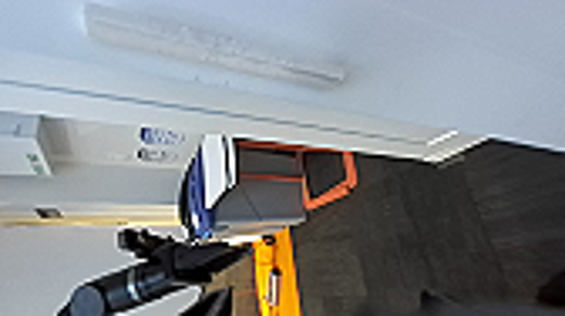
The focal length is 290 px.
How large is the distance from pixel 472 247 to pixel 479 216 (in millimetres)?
106

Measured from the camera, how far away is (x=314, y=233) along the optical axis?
6.138 ft

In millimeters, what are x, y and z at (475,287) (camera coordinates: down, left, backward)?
(418, -663, -962)

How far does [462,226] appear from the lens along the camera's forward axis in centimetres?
102.3

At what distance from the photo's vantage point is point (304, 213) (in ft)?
6.378

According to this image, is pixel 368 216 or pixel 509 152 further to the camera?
pixel 368 216

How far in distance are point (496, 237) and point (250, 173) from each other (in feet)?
4.465

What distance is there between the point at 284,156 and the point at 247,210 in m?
0.490

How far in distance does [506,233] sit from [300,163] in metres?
1.353

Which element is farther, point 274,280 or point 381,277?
point 274,280

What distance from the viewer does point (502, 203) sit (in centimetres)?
91.5

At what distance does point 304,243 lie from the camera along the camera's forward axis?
1.979 m

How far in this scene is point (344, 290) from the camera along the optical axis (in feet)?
5.086

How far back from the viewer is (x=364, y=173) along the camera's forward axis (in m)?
1.502

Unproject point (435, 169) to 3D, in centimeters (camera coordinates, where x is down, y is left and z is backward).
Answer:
(3.5, -62.5, -114.0)

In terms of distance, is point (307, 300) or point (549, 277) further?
point (307, 300)

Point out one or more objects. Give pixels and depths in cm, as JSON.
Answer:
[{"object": "table", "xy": [250, 176], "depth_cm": 191.0}]

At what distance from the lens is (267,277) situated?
240.1cm
